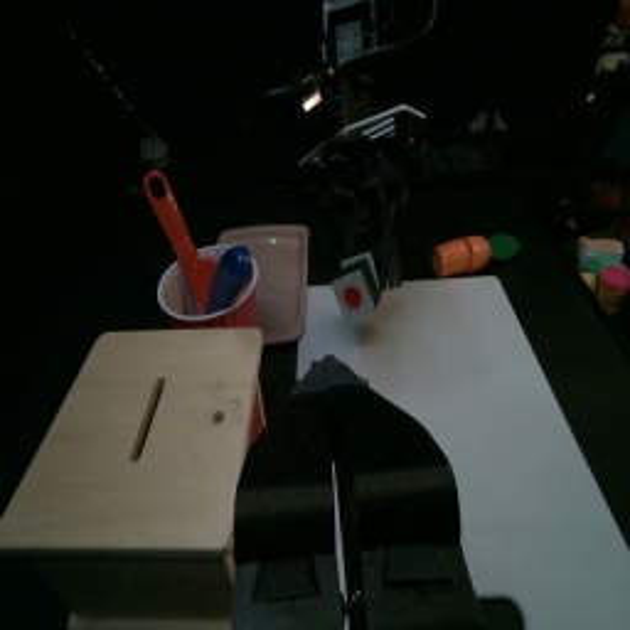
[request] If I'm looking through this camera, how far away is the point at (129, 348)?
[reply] 32.2 cm
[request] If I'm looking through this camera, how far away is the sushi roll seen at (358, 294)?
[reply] 37.6 cm
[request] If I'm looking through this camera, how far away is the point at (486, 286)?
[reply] 49.9 cm
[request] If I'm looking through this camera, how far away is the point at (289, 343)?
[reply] 45.6 cm
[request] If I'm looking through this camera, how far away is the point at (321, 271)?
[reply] 54.7 cm
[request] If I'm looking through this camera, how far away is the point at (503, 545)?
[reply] 29.7 cm
